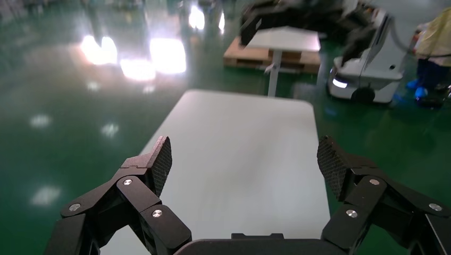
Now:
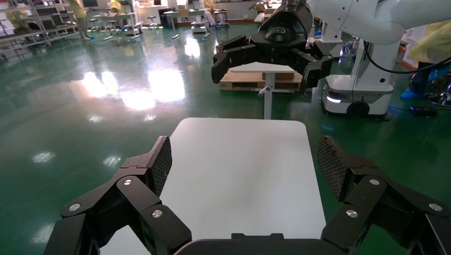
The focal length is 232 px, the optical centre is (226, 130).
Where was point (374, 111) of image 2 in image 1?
[379, 98]
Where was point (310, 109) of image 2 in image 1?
[314, 91]
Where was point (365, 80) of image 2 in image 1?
[374, 66]
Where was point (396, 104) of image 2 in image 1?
[401, 93]
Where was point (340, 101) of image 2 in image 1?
[345, 86]
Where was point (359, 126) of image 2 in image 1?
[362, 112]
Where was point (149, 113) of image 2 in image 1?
[149, 84]
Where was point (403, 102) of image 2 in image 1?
[408, 92]
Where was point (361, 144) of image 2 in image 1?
[362, 131]
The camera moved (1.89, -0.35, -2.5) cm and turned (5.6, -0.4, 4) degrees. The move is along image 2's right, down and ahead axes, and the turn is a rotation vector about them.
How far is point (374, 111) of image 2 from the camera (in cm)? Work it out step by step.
Same point in image 1: (379, 98)
Lens distortion: small
With the camera's turn undone = (379, 98) rotated by (-5.6, 0.4, -4) degrees = (378, 110)
Shift in x = 378 - 374 = 4 px, too small to triangulate
Depth by eye ≈ 216.8 cm
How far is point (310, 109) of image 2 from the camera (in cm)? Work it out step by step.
Same point in image 1: (314, 91)
Lens distortion: small
With the camera's turn undone = (314, 91) rotated by (-5.6, 0.4, -4) degrees = (313, 108)
Shift in x = 313 - 310 = 3 px, too small to triangulate
Depth by eye ≈ 238.3 cm
